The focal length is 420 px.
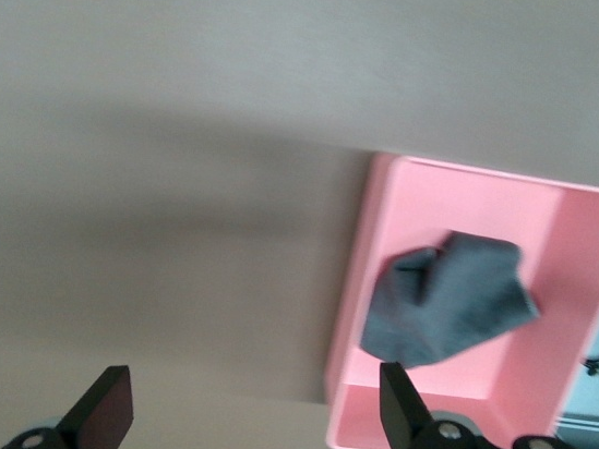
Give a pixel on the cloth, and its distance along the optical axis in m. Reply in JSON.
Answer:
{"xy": [446, 298], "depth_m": 0.489}

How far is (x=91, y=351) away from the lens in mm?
519

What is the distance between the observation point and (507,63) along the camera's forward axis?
448 millimetres

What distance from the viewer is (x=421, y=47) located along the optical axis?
43.7 centimetres

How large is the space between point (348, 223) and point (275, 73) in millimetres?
185

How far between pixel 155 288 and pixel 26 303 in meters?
0.156

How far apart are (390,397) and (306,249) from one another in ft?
1.198

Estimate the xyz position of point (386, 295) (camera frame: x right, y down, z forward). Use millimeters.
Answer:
(103, 84, 503)

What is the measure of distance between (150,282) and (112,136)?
0.173 m

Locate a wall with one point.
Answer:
(354, 281)

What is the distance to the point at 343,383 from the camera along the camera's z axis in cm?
44.5

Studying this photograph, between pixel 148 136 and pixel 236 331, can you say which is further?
pixel 236 331

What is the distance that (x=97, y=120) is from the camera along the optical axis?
0.436 metres

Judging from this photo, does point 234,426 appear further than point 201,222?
Yes

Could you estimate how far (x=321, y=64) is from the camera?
1.429 feet

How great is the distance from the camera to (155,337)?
519 millimetres

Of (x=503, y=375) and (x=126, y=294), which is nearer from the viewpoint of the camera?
(x=126, y=294)

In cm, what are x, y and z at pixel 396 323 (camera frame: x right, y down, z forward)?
(11.6, 11.8, 51.0)

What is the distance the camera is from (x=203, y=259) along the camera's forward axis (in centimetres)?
49.2
